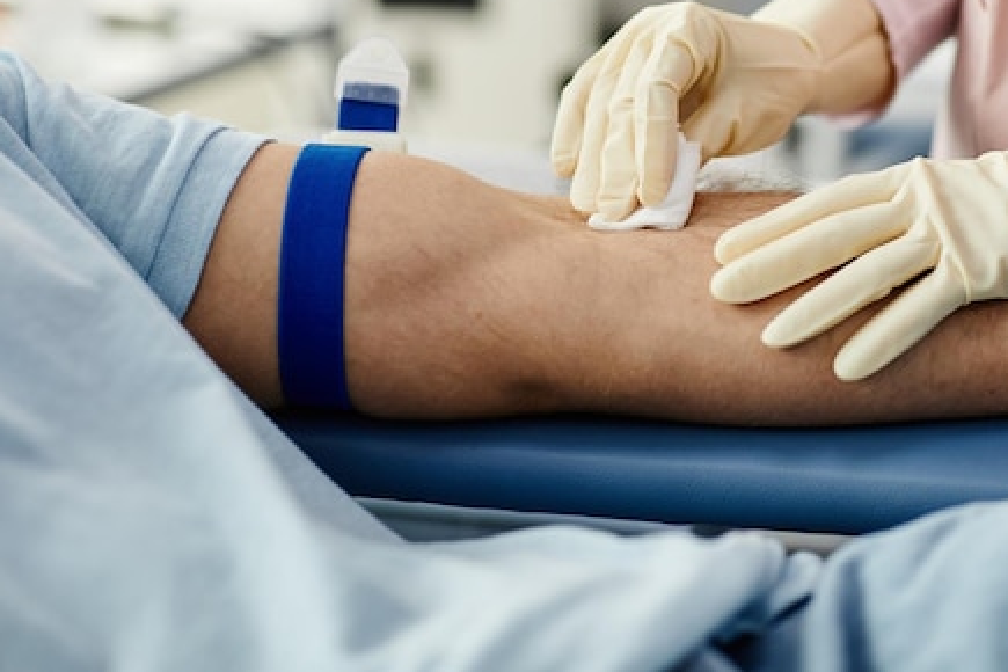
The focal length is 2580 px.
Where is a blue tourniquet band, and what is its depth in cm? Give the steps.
Position in the image: (316, 276)
Opposite edges: (309, 406), (323, 147)
Size in pixels = sqrt((323 - 309)**2 + (406 - 147)**2) = 259 px
True size ~ 10.6 cm
Distance = focal length * true size / size in pixels = 2580 * 10.6 / 259 = 105.6 cm
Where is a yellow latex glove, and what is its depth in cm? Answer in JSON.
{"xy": [981, 230], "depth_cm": 104.4}
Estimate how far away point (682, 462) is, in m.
1.027
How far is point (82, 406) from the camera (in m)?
0.952
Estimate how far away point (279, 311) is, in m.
1.045
